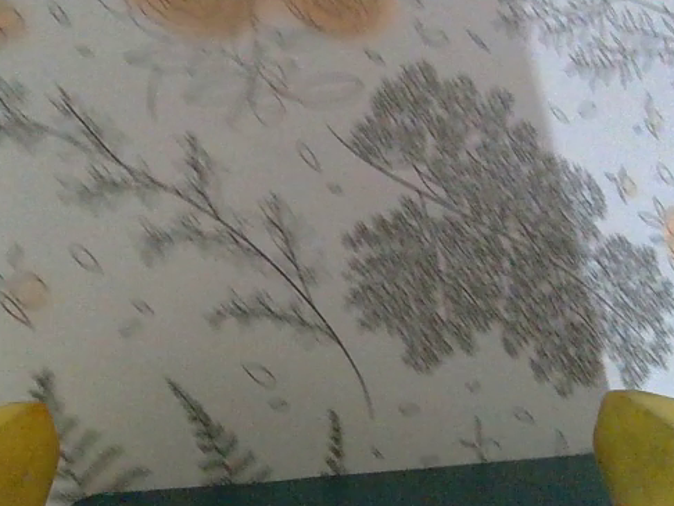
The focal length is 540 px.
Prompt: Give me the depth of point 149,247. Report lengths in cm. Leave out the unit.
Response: 13.3

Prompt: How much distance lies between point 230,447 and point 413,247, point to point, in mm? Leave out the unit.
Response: 73

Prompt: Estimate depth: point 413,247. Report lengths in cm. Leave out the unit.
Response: 15.8

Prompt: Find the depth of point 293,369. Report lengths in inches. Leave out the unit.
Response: 5.6

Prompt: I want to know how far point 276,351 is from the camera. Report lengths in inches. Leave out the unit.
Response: 5.6

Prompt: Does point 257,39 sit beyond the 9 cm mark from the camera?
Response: Yes.

